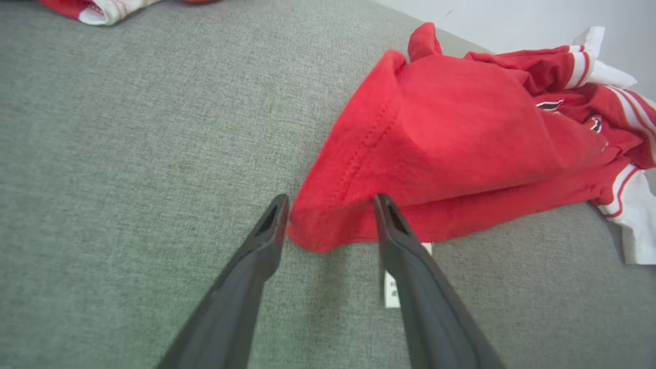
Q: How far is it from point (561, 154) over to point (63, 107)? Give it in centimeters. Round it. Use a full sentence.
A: The distance from point (561, 154) to point (63, 107) is 26 cm.
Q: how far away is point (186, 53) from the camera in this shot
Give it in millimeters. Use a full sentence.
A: In camera coordinates, point (186, 53) has a depth of 146 mm.
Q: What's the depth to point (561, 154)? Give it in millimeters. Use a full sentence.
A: From where the picture was taken, point (561, 154) is about 139 mm away.
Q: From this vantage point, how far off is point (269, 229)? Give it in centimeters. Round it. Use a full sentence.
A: From where the picture was taken, point (269, 229) is about 9 cm away.
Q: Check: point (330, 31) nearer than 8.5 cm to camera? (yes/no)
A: No.
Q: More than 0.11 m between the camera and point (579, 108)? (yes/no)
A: Yes.
